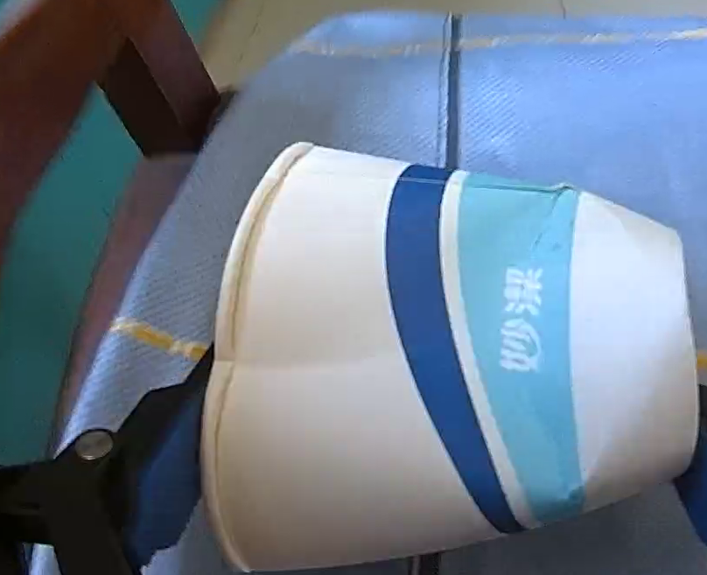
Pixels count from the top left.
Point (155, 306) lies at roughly 0.163 m from the camera.
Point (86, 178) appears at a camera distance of 0.661 m.
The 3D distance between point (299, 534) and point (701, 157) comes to 0.166 m.
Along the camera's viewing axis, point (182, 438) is 0.089 m out.
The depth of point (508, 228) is 0.088 m.
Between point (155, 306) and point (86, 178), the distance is 0.602 m.
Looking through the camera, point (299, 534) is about 0.088 m away.
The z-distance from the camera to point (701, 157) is 0.150 m.
